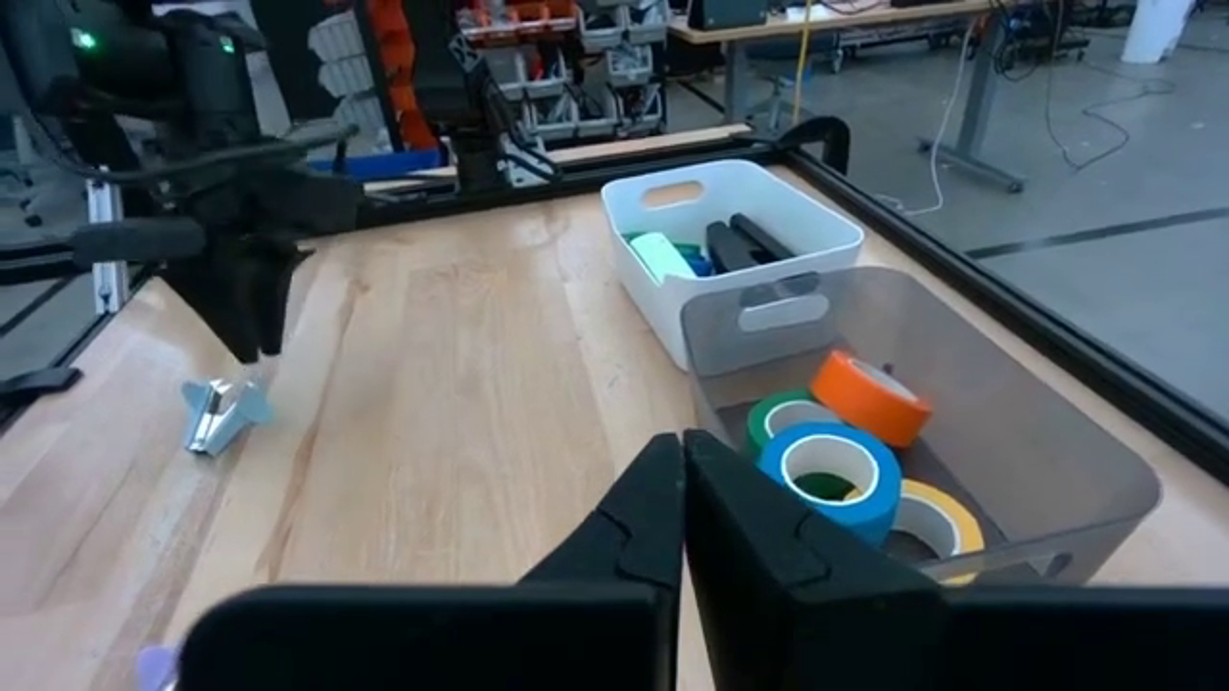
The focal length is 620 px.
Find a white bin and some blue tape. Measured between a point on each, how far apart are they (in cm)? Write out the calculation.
White bin: at (740, 189), depth ≈ 55.3 cm
Blue tape: at (817, 448), depth ≈ 29.4 cm
Offset across the image ≈ 19.1 cm
Depth offset = 55.3 − 29.4 = 25.9 cm
Total distance = √(offset across the image² + depth offset²) = √(19.1² + 25.9²) = 32.2 cm
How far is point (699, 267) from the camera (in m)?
0.512
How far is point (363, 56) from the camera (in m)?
2.590
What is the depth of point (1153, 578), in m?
0.275
